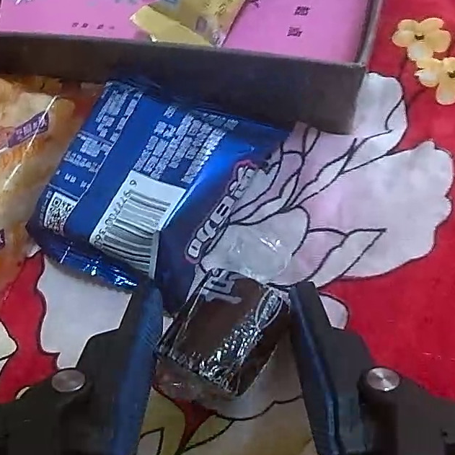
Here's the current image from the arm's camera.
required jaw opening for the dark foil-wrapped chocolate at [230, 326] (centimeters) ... 2.5
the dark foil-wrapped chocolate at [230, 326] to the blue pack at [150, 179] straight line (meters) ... 0.053
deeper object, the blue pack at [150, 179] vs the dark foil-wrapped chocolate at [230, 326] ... blue pack
